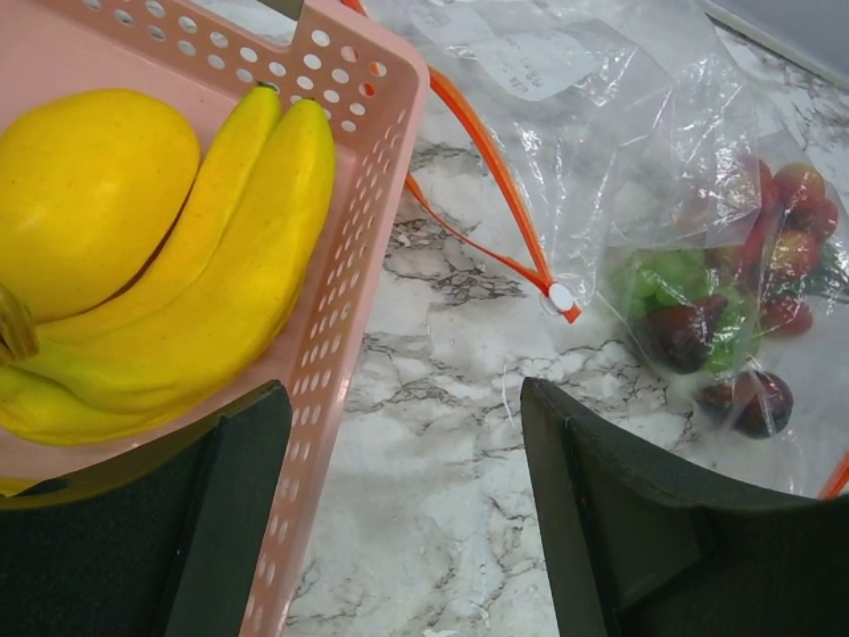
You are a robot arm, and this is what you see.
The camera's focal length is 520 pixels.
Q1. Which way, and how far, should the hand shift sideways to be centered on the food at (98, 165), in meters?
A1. 0.120 m left

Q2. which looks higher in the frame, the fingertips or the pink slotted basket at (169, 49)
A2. the pink slotted basket at (169, 49)

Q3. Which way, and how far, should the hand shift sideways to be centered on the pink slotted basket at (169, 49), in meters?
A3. 0.125 m left

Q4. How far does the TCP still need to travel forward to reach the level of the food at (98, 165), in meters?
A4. 0.095 m

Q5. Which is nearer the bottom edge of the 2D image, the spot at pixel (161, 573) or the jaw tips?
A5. the spot at pixel (161, 573)

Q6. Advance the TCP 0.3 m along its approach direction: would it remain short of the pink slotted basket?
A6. no

